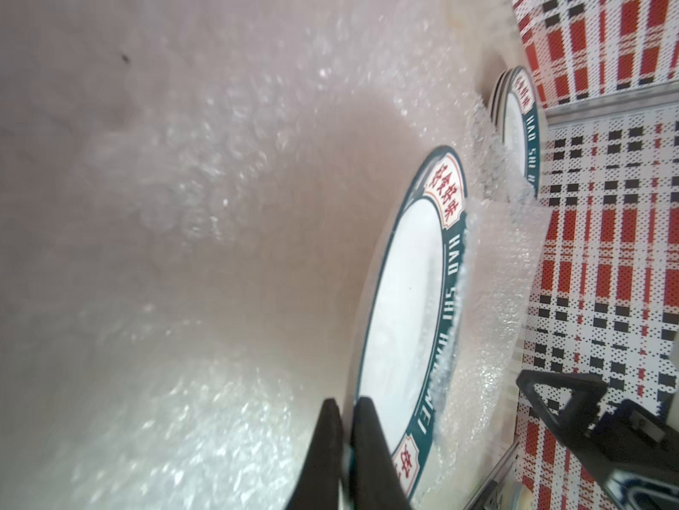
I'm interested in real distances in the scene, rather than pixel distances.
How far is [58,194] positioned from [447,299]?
20.8 cm

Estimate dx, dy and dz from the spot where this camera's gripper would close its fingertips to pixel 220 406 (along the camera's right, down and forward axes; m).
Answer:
(-0.058, 0.017, 0.041)

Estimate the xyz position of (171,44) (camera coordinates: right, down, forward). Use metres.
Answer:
(-0.065, -0.076, 0.111)

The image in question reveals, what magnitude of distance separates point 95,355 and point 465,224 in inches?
8.26

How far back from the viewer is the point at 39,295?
91mm

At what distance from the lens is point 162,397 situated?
0.389ft

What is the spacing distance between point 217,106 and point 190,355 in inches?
3.98

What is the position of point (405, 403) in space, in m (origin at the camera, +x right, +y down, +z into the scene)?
(0.041, 0.086, 0.177)

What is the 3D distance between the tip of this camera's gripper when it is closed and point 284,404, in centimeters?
8.1

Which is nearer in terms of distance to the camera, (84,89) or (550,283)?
(84,89)

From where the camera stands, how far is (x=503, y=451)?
1.902 ft

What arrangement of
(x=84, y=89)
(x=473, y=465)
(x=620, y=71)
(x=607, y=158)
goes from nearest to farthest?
(x=84, y=89) < (x=473, y=465) < (x=620, y=71) < (x=607, y=158)

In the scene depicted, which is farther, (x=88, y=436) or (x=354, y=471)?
(x=88, y=436)

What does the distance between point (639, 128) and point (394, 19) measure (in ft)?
2.480

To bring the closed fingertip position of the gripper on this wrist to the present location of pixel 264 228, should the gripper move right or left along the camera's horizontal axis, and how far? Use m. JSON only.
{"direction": "left", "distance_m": 0.039}

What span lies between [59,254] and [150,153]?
0.043 metres

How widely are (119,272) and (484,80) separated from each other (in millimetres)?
439

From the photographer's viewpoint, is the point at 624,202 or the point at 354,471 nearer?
the point at 354,471

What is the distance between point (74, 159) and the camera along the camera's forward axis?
0.309 ft

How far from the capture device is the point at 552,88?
64.5 centimetres

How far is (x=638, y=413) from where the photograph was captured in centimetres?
24.2

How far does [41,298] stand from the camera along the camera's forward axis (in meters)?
0.092

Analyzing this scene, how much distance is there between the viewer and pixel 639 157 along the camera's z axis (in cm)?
61.5

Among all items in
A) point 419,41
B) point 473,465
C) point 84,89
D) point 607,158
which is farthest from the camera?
point 607,158

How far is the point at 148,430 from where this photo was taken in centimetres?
11.6

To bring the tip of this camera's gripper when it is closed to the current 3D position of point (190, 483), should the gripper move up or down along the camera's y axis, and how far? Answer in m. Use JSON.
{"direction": "down", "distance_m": 0.045}

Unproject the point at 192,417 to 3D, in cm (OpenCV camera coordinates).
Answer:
(-6.4, 6.7, 12.7)
